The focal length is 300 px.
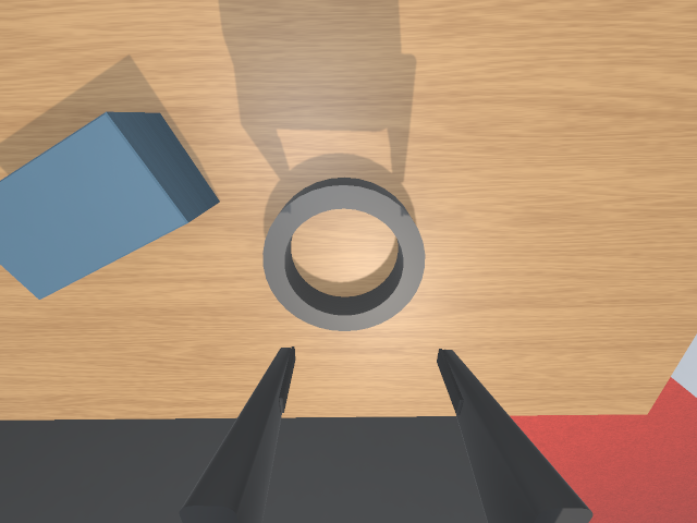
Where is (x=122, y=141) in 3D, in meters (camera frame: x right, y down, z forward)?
(-0.106, -0.056, 0.141)

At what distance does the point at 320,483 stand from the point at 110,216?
53.5cm

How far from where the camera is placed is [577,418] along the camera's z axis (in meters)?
1.394

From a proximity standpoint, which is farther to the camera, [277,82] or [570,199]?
[570,199]

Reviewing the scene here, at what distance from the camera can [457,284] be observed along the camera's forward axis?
0.225 meters

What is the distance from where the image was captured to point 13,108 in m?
0.175

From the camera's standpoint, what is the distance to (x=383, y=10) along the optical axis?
15.5cm

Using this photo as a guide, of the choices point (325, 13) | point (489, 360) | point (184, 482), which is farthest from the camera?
point (184, 482)

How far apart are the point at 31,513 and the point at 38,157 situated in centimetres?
65.9

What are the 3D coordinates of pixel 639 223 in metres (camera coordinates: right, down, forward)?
(0.198, -0.026, 0.204)

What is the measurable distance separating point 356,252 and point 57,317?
0.804 ft

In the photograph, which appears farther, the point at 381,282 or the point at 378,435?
the point at 378,435

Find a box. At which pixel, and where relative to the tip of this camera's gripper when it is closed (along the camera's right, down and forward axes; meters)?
[97,199], offset (-0.135, -0.071, 0.024)

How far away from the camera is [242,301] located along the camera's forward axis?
0.762ft

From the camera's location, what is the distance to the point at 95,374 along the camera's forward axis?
0.266 metres

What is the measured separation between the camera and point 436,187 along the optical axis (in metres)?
0.194

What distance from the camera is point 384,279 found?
8.80 inches

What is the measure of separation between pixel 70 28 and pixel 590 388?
0.451m
